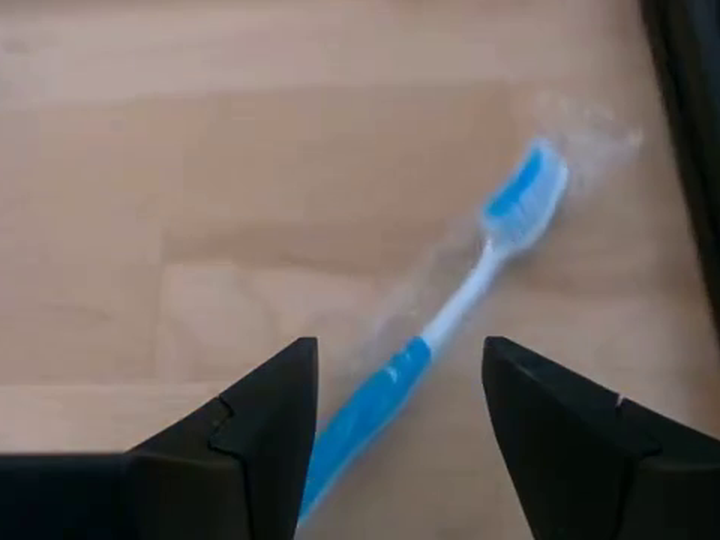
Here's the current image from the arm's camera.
In this image, the depth of the blue-and-white toothbrush at x=449, y=321 is roughly 13 cm.
In this image, the depth of pixel x=260, y=242 is roughly 15 cm.
The depth gap between pixel x=191, y=339 and the farther pixel x=603, y=41 is 2 cm.
